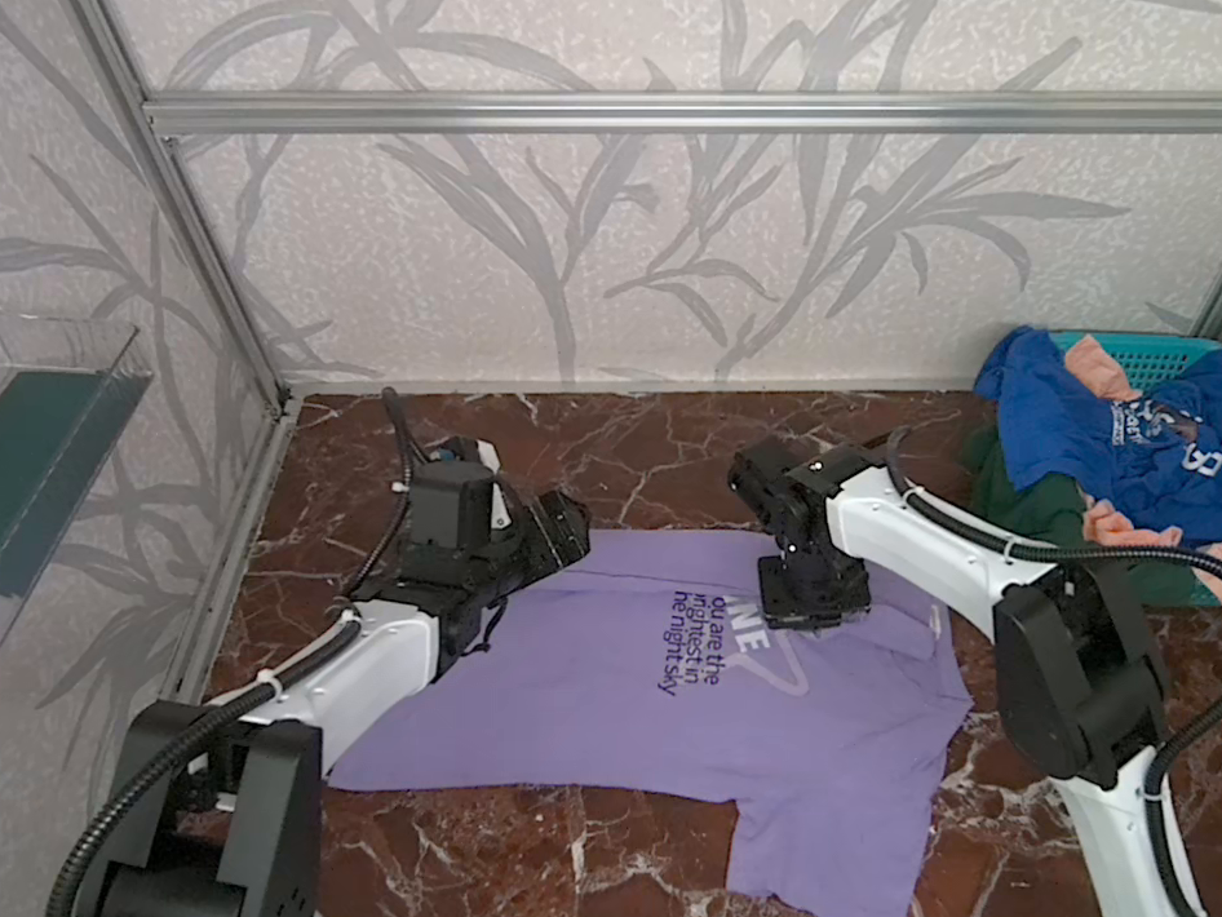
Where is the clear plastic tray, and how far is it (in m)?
(21, 411), 0.783 m
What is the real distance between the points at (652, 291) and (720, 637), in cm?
44.1
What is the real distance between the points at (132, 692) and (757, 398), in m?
0.786
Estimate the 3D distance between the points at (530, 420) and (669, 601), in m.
0.326
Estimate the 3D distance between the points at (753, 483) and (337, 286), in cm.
62.1
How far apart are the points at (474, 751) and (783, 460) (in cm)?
41.1
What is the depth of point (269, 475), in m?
1.185
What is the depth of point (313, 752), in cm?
47.6
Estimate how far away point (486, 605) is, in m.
0.803
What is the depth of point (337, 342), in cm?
122.8
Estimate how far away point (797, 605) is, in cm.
89.5
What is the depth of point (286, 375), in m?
1.260
